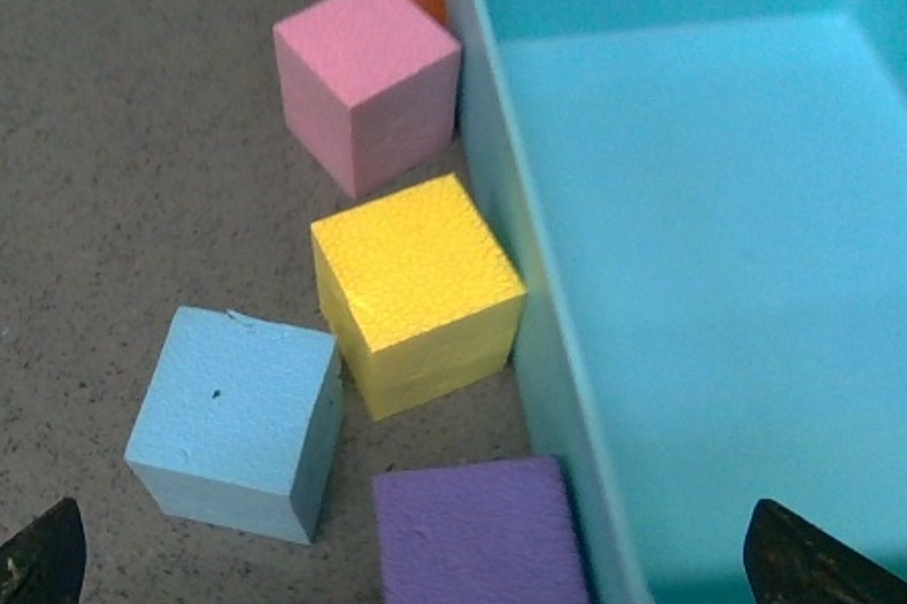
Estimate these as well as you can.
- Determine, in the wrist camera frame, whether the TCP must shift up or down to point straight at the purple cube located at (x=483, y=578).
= down
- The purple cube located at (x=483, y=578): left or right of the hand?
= right
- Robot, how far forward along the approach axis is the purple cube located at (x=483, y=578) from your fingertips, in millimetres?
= 90
